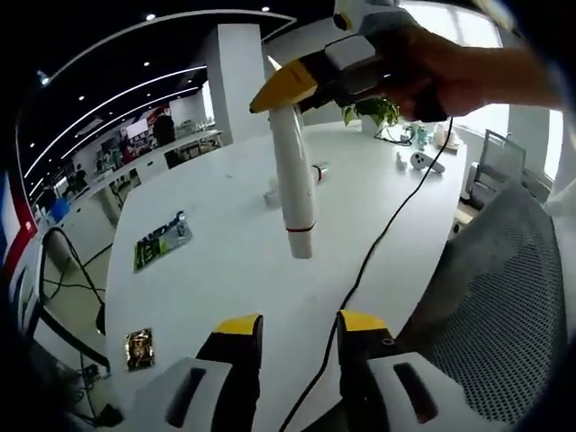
deeper of the spot at pixel <240, 125> and the spot at pixel <162, 156> ... The spot at pixel <240, 125>
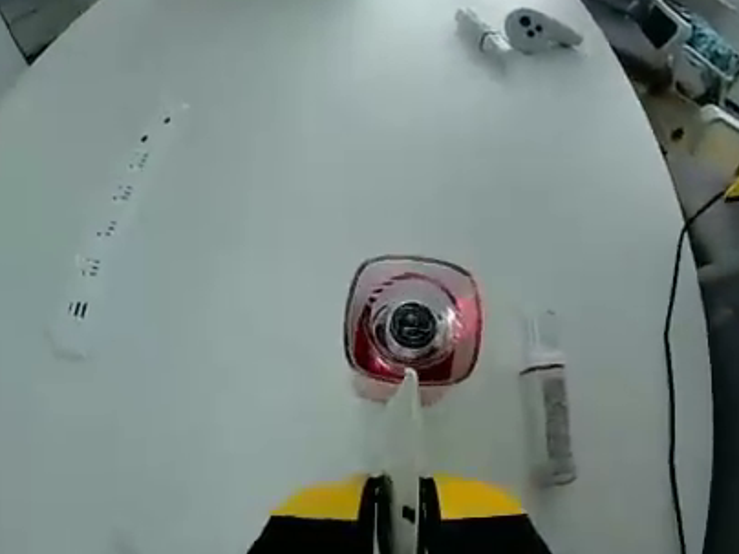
deeper of the spot at pixel <533, 63> and the spot at pixel <240, 150> ... The spot at pixel <533, 63>
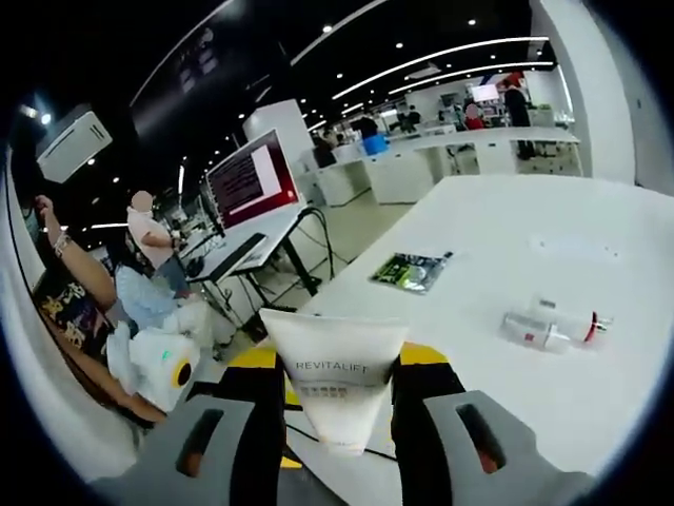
deeper of the spot at pixel <383, 99> and the spot at pixel <491, 328> ... The spot at pixel <383, 99>
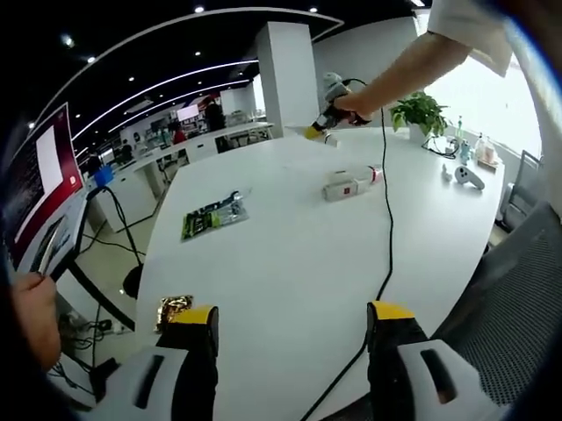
deeper of the spot at pixel <171, 173> and the spot at pixel <422, 301> ... The spot at pixel <171, 173>
